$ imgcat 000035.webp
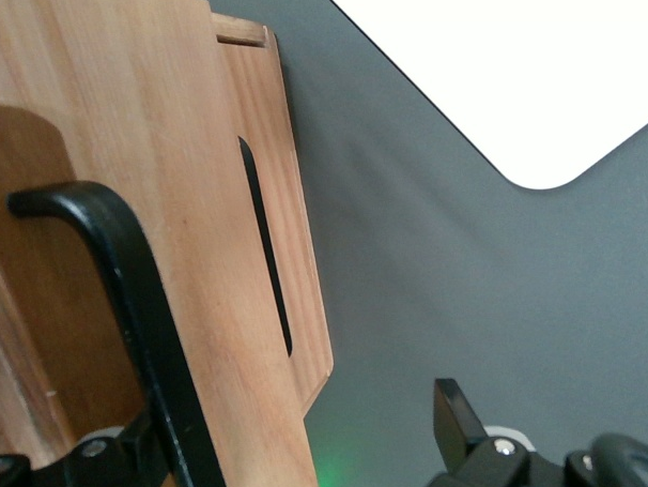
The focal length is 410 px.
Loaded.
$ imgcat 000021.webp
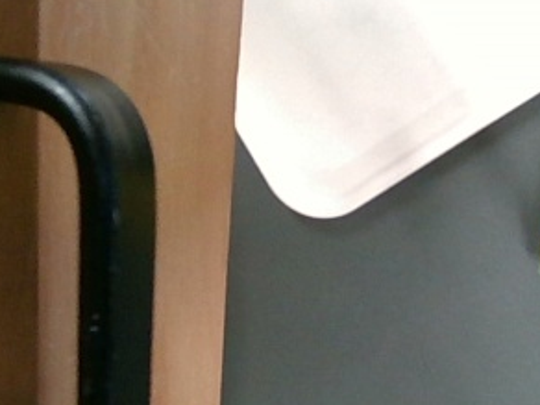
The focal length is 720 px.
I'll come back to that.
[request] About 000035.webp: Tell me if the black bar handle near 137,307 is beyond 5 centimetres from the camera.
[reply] Yes.
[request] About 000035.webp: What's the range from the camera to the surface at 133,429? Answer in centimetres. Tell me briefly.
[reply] I'd estimate 11.0 centimetres.
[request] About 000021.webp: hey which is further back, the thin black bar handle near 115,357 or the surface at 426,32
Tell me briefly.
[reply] That's the surface at 426,32.
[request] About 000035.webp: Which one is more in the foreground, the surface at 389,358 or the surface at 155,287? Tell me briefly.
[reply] It's the surface at 155,287.
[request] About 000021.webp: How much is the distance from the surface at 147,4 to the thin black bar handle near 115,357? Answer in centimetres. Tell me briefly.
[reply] Estimated: 9.6 centimetres.
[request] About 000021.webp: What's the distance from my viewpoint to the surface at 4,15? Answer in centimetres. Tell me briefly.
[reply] Approximately 14.2 centimetres.
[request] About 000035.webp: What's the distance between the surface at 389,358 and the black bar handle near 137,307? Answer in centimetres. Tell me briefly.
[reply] They're about 34.1 centimetres apart.
